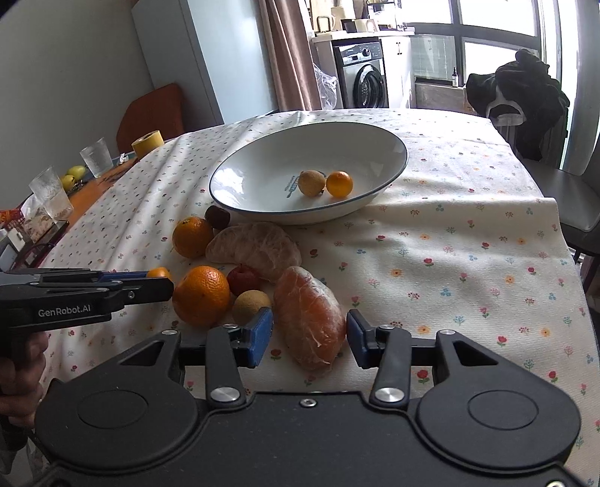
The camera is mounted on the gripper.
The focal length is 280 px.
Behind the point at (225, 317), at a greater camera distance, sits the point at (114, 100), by eighty-four centimetres.
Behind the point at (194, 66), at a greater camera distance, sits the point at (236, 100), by fifteen centimetres.
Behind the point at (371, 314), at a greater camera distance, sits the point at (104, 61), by seventy centimetres.
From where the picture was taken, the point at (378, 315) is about seventeen centimetres away.
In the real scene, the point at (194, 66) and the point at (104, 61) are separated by fifty-eight centimetres, point to point.
